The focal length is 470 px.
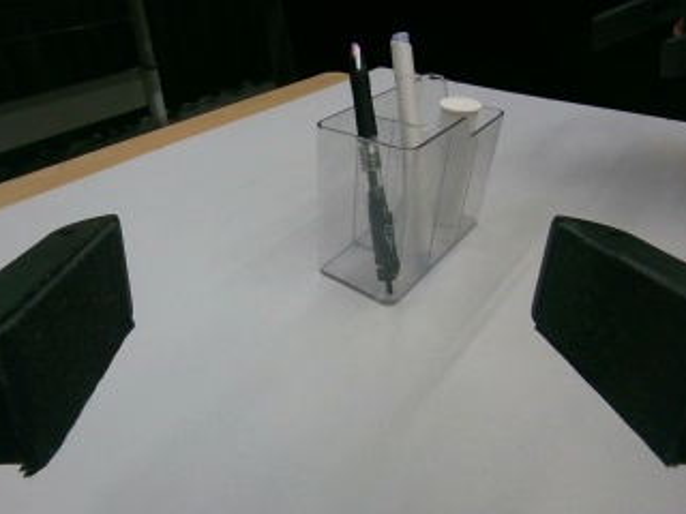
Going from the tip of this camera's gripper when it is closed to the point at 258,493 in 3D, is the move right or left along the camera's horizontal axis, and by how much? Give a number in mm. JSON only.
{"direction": "left", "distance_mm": 35}

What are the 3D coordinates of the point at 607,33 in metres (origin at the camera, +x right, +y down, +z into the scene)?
(0.203, -0.174, 0.379)

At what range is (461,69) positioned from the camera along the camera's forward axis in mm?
1043

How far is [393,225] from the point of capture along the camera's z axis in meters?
0.26

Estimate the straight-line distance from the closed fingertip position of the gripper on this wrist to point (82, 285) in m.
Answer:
0.06

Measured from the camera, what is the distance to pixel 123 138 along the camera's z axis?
86.16 inches

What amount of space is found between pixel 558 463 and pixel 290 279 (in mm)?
178

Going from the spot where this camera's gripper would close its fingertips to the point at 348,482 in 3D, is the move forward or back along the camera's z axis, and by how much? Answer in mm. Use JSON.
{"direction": "forward", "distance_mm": 87}

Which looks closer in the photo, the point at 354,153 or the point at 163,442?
the point at 163,442

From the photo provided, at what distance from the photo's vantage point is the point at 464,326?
10.92 inches

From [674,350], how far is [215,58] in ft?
9.19

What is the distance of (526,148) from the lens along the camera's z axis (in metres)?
0.48

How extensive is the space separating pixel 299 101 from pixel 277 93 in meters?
0.11

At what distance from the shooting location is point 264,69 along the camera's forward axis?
9.251 ft

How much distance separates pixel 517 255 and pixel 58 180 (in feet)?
1.43

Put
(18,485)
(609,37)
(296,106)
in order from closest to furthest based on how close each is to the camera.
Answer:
(18,485), (609,37), (296,106)

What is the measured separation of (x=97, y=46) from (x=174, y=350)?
214.6 cm

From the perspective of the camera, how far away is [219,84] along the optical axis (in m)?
2.62

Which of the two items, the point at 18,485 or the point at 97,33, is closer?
the point at 18,485

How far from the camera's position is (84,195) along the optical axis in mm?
393

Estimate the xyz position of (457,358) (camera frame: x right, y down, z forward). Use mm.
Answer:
(61, 55, 257)

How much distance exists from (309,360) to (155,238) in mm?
170

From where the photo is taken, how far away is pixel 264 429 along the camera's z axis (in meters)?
0.22

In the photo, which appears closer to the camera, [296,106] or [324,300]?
[324,300]

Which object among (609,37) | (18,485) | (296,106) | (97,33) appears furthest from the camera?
(97,33)

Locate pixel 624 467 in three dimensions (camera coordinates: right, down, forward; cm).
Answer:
(12.0, 9.1, 21.1)

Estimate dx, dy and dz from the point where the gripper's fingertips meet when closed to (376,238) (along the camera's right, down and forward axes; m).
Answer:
(0.019, -0.012, 0.156)
